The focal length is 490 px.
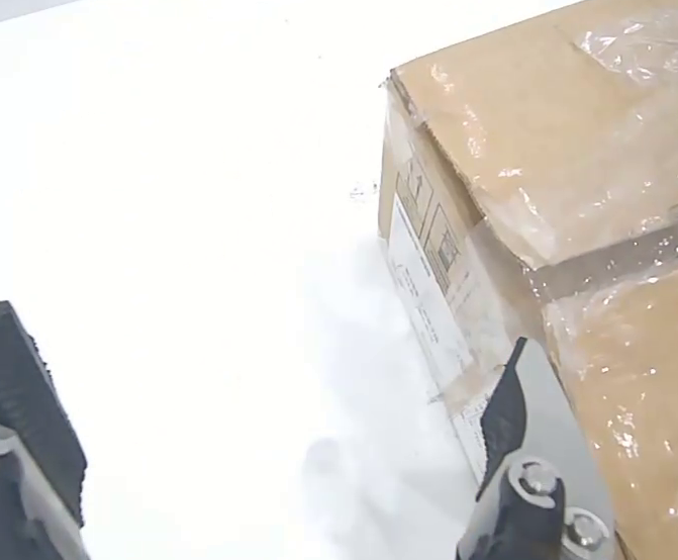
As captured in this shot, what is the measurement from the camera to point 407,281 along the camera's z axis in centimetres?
30.9

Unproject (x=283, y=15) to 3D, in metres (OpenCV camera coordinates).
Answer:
(-0.051, -0.243, 0.455)

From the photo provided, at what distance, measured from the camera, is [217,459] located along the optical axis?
321 mm

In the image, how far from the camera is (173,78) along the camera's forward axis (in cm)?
43.7

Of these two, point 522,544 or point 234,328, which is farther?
point 234,328

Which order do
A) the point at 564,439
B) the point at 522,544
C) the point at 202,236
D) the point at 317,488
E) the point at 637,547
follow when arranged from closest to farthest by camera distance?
the point at 522,544
the point at 564,439
the point at 637,547
the point at 317,488
the point at 202,236

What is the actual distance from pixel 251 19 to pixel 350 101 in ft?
0.441

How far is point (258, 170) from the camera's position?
0.400m

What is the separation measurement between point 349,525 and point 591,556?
0.256m

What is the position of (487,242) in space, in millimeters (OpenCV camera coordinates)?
(54, -14, 188)

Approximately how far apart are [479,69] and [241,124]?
0.247 m

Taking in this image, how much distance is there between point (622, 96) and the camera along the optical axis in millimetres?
209

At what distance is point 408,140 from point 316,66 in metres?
0.253

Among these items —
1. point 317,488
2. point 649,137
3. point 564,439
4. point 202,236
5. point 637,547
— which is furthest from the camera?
point 202,236

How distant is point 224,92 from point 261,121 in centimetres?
4.8

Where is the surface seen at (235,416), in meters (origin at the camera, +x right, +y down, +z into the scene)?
(-0.072, 0.097, 0.331)

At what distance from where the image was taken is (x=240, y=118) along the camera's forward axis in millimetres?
418

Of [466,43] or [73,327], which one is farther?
[73,327]

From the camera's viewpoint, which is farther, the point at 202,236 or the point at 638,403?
the point at 202,236

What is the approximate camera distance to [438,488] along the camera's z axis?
0.313m

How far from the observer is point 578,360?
170 millimetres

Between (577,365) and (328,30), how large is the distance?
0.384 meters

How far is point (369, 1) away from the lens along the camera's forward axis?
45.5 centimetres
